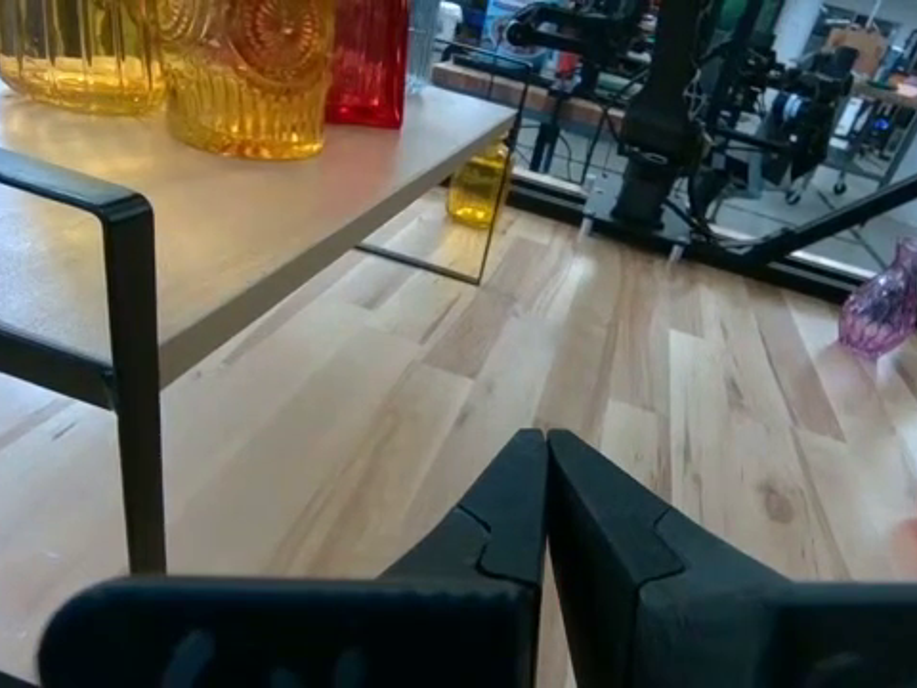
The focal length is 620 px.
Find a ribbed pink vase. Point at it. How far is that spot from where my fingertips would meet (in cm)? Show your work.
Where the fingertips would meet: pixel (552, 458), depth ≈ 11.0 cm
Ribbed pink vase: pixel (879, 314), depth ≈ 57.1 cm
Ahead = object depth − fingertip depth = 57.1 − 11.0 = 46.1 cm
Right of the fingertips ≈ 34.7 cm
Down from the fingertips ≈ -5.2 cm
Straight-line distance = √(ahead² + right² + down²) = √(46.1² + 34.7² + (-5.2)²) = 57.9 cm
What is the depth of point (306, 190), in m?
0.226
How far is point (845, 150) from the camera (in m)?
4.658
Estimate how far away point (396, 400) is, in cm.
37.2
